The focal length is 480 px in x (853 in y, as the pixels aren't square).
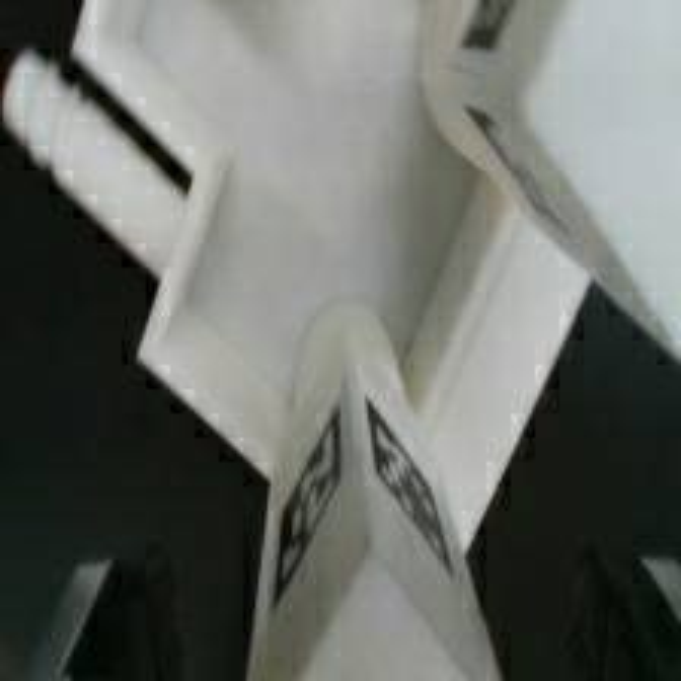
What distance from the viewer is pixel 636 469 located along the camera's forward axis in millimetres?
165

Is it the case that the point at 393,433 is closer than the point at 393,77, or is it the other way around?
the point at 393,433

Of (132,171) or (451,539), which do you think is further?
(132,171)

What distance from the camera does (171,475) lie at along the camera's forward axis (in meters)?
0.158

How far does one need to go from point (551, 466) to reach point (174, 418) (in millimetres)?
125

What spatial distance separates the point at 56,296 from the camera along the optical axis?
14.6 centimetres

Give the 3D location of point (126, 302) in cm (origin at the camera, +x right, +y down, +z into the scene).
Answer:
(-6.7, -0.6, 14.7)

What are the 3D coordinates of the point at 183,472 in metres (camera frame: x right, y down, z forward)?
(-0.053, 0.026, 0.158)

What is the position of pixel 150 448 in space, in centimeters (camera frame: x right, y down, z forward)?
(-6.3, 2.1, 15.6)

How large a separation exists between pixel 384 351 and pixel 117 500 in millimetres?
94

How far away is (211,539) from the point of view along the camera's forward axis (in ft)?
0.535

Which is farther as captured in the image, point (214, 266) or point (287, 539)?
point (214, 266)

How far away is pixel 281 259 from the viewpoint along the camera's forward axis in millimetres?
145

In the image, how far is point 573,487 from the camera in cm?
16.5

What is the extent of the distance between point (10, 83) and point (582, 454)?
17.8 cm

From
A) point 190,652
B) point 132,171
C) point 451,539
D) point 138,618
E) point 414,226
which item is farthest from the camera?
point 190,652

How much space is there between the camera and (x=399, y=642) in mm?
68

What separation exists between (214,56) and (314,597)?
94mm

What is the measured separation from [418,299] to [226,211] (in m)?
0.060

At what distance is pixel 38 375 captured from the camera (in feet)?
0.494

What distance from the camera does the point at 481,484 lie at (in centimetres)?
12.9

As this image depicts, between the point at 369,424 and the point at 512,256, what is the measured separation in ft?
0.159

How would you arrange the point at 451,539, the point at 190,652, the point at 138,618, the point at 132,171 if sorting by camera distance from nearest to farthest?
the point at 138,618 → the point at 451,539 → the point at 132,171 → the point at 190,652
